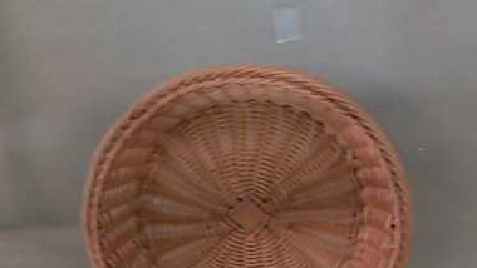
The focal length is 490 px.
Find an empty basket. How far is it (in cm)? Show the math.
Pixel: (116, 256)
Edges: (83, 217), (412, 217)
Size in pixels = 412 - 83 = 329 px
Real size ≈ 29.5 cm
Depth = focal length * real size / size in pixels = 490 * 29.5 / 329 = 43.9 cm
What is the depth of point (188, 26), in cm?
45.5
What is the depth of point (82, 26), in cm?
45.5
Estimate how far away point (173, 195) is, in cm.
47.9
